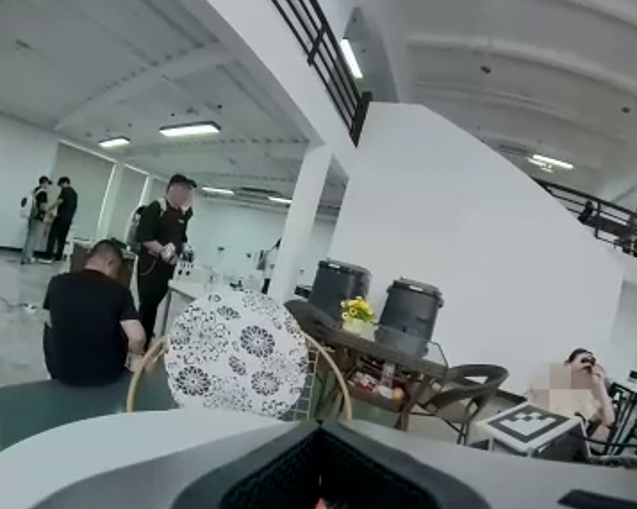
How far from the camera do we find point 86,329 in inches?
40.86

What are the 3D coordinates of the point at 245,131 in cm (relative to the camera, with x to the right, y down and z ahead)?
(-96.8, -167.0, 346.7)

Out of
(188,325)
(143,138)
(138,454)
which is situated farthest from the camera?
(143,138)

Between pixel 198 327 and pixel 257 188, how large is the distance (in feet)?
17.246

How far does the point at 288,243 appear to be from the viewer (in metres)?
2.946

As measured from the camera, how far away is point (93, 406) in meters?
0.922

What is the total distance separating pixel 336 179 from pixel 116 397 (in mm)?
3802

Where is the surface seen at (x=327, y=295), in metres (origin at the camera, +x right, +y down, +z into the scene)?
(0.097, 0.439, 2.860)

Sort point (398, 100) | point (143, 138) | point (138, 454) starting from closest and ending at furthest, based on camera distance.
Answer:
point (138, 454)
point (143, 138)
point (398, 100)

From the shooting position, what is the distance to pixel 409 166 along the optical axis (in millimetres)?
3341

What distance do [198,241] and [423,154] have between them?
5.154 metres

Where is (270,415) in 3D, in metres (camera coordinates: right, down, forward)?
(-0.131, 0.431, 0.641)

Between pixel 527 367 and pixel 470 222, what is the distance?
1.842 metres

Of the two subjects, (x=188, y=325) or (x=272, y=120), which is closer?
(x=188, y=325)

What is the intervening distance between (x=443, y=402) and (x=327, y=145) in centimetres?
279.0

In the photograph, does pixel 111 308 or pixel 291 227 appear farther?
pixel 291 227

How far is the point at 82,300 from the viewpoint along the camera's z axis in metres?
1.045

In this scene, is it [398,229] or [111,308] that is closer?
[111,308]

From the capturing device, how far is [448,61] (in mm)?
4353

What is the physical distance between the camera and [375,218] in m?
3.398

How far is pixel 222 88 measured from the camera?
2.557m

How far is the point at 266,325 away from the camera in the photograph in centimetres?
73.3

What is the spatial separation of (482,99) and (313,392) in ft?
21.014
